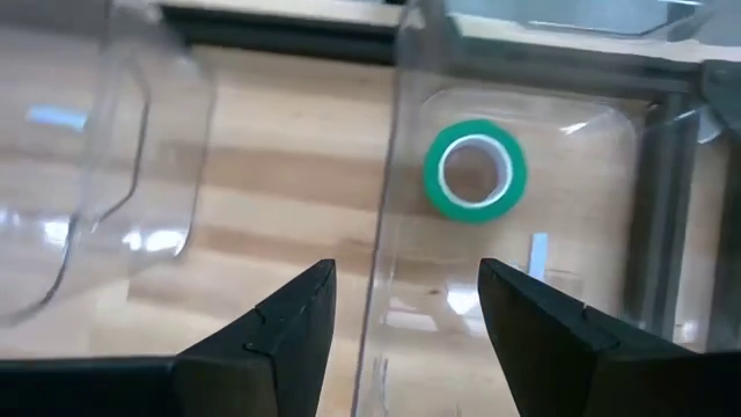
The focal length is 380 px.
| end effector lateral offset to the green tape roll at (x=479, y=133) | 5 centimeters to the right |
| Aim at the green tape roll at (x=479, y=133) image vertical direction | up |
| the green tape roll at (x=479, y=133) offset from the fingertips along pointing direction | 13 centimeters |
